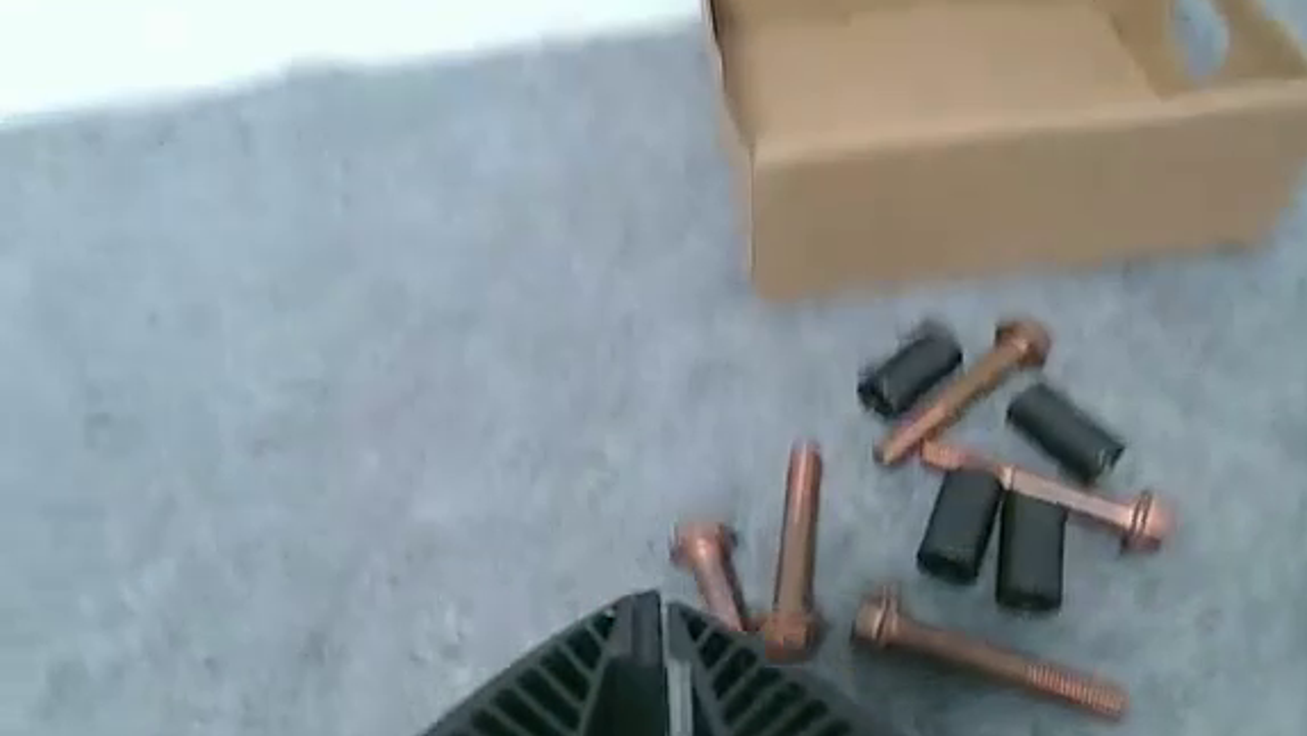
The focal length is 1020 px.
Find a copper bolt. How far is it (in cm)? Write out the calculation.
Location: (882, 625)
Opposite edges: (858, 609), (1126, 699)
Size in pixels = √((1126 - 858)² + (699 - 609)²) = 283 px
Physical size ≈ 7.4 cm
Distance = focal length × physical size / size in pixels = 1020 × 7.4 / 283 = 26.7 cm
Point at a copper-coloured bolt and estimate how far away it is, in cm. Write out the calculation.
Location: (1025, 345)
Opposite edges: (881, 439), (1043, 329)
Size in pixels = √((1043 - 881)² + (439 - 329)²) = 196 px
Physical size ≈ 6.8 cm
Distance = focal length × physical size / size in pixels = 1020 × 6.8 / 196 = 35.4 cm
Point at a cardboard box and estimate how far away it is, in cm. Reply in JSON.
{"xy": [964, 94], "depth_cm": 44.0}
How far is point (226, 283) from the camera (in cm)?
39.0
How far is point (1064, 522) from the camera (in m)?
0.300
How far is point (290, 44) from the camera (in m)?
0.463
